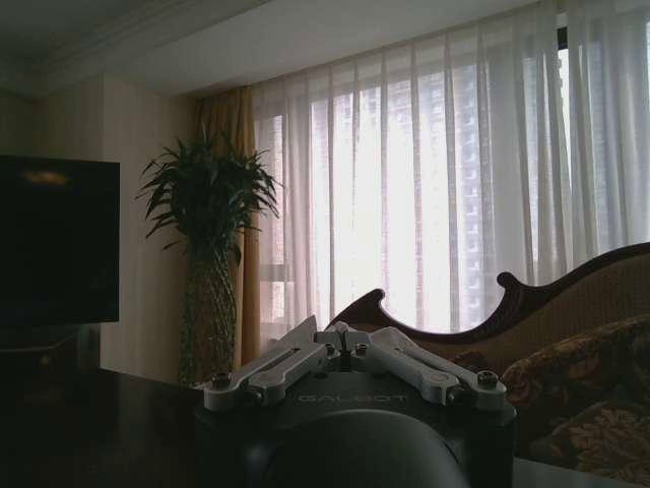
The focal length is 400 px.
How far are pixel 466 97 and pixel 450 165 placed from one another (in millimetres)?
388

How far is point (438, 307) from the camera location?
7.319ft

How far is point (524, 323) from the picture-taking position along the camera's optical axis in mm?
1492

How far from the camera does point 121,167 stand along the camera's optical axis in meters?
2.54

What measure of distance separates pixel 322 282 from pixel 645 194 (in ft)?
5.73

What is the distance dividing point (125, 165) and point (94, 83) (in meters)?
0.53

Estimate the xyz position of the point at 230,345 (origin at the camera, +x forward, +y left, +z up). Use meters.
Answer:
(2.196, 0.501, -0.543)

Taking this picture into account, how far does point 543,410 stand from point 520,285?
495mm

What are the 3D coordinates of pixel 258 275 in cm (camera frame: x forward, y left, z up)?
(280.3, 43.7, -19.6)

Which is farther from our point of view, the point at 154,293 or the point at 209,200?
the point at 154,293

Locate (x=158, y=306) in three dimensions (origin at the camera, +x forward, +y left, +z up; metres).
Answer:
(2.772, 1.131, -0.416)

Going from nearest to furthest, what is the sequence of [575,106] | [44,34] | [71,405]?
[71,405], [575,106], [44,34]

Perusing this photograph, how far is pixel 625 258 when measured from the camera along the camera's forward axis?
1.35m

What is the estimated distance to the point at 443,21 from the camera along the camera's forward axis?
2.04 metres

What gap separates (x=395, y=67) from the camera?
7.911 ft

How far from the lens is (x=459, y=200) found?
2.20 meters

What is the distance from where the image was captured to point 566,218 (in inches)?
76.88

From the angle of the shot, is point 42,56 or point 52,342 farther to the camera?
point 42,56

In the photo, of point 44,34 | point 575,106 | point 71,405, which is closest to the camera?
point 71,405

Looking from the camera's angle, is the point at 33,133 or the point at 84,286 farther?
the point at 33,133

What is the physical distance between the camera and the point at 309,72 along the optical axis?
271.1cm

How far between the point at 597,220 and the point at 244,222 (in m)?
1.78

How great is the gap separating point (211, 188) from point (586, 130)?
1888 millimetres
